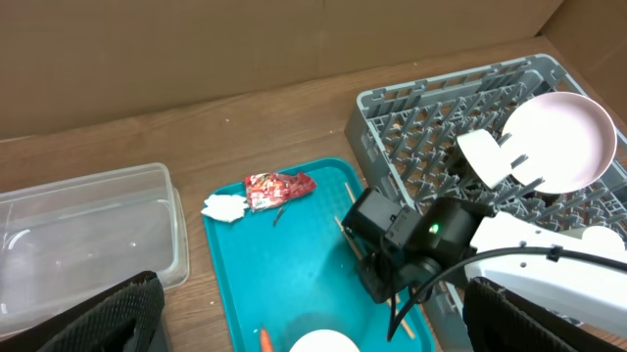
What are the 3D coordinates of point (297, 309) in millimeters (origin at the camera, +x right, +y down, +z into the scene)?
(-30, 221, 530)

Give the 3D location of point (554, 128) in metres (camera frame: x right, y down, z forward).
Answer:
(0.468, -0.095, 0.617)

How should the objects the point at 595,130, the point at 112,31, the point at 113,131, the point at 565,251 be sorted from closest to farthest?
the point at 565,251 < the point at 112,31 < the point at 595,130 < the point at 113,131

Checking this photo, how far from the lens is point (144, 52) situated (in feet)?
1.872

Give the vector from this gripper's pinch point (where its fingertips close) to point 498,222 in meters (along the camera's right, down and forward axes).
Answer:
(0.168, 0.008, 0.193)

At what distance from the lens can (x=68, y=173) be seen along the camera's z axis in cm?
60.9

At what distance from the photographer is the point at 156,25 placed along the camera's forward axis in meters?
0.537

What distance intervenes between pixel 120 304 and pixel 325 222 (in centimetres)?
53.5

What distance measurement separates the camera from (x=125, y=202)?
581 mm

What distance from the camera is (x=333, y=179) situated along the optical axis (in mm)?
645

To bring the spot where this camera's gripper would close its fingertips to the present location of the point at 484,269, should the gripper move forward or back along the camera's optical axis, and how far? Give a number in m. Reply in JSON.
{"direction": "forward", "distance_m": 0.175}

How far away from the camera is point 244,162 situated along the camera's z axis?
0.650 meters

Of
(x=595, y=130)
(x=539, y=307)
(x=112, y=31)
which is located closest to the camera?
(x=539, y=307)

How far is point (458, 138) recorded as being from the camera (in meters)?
0.594

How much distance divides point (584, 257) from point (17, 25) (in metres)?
0.749

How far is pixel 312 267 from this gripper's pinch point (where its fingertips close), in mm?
485

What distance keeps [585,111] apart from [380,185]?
40.2 cm

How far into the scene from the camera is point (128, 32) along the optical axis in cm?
53.3

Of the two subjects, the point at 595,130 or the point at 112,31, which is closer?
the point at 112,31

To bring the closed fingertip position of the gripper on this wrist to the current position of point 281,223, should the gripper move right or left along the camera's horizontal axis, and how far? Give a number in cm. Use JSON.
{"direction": "left", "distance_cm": 6.1}

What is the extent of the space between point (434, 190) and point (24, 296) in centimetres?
74.1

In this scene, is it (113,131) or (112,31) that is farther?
(113,131)

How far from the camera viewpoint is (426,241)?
30.7 cm

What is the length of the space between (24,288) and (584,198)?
1.032m

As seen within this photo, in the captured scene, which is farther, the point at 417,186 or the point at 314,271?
the point at 417,186

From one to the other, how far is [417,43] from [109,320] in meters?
0.853

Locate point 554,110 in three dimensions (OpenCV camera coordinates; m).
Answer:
(0.464, -0.131, 0.612)
